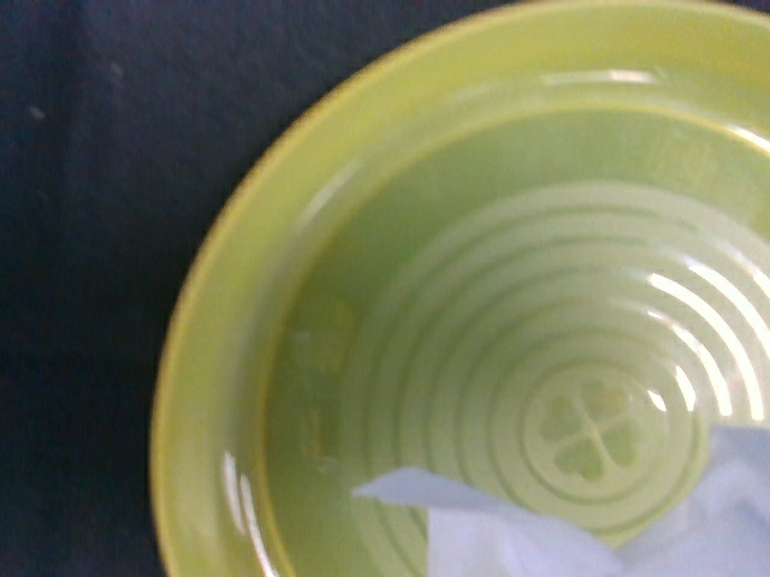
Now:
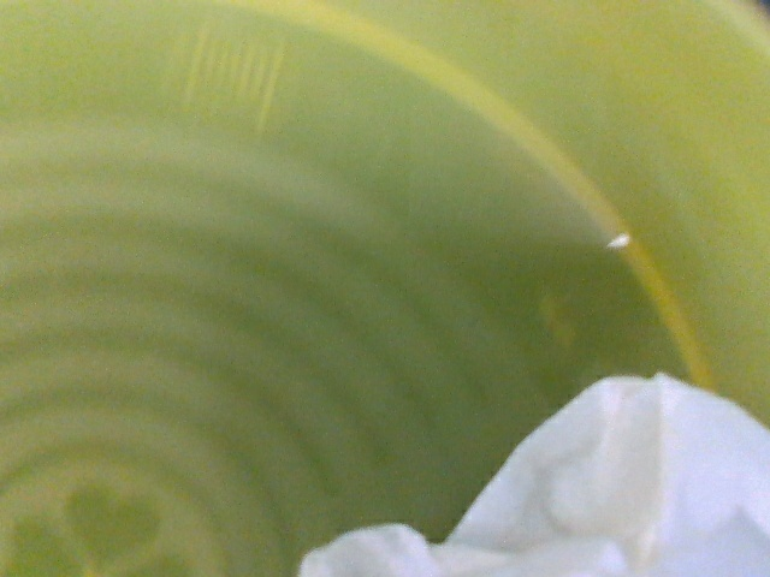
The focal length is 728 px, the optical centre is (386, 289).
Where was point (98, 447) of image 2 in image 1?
[595, 371]
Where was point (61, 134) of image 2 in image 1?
[583, 205]
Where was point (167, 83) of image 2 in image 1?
[642, 182]
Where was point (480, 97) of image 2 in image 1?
out of view
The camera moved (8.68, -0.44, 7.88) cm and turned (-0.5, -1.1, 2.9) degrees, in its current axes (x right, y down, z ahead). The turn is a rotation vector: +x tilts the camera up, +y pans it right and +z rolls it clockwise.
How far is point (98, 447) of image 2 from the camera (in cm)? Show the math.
Match in image 1: (595, 371)
Lens distortion: small
Corrected for the turn = (595, 371) rotated by (0.5, 1.1, -2.9) degrees = (614, 354)
Shift in x = 614 - 98 = 516 px
Pixels from centre = 614 - 386 = 228 px
Depth = (focal length * move right - pixels from centre * move ahead) / shift = (728 * 8.68 - 228 * 7.88) / 516 = (6319.04 - 1796.64) / 516 = 4522.4 / 516 = 8.8 cm
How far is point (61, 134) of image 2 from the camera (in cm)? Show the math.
Match in image 1: (583, 205)
Lens distortion: small
Corrected for the turn = (583, 205) rotated by (0.5, 1.1, -2.9) degrees = (594, 188)
Shift in x = 594 - 61 = 533 px
Pixels from centre = 594 - 386 = 208 px
Depth = (focal length * move right - pixels from centre * move ahead) / shift = (728 * 8.68 - 208 * 7.88) / 533 = (6319.04 - 1639.04) / 533 = 4680 / 533 = 8.8 cm
